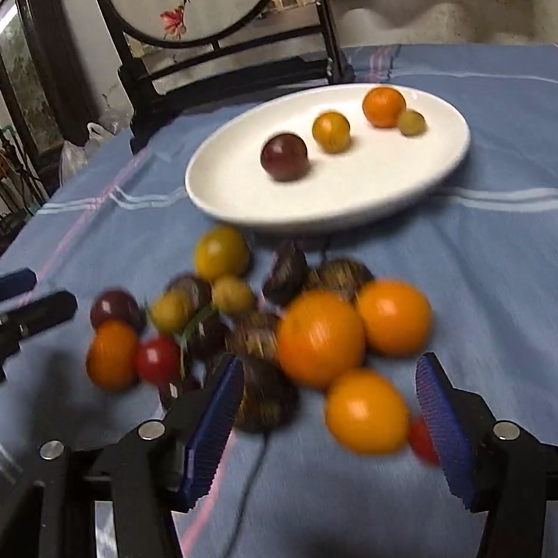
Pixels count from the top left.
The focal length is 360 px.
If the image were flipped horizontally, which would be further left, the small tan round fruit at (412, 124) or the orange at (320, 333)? the small tan round fruit
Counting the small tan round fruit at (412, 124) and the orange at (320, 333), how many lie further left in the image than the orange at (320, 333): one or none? none
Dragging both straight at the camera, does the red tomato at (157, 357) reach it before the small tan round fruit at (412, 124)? yes
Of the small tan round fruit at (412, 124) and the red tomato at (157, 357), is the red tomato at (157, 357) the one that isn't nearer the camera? no
